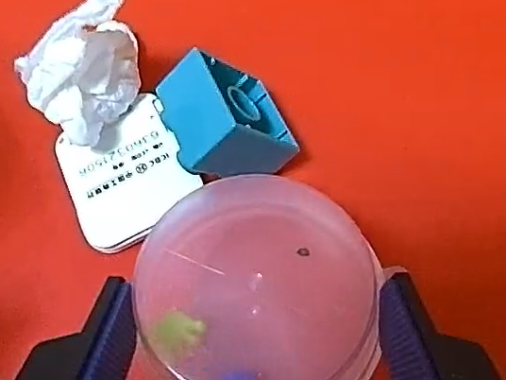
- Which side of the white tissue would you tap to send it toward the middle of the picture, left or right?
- left
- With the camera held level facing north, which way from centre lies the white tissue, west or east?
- west
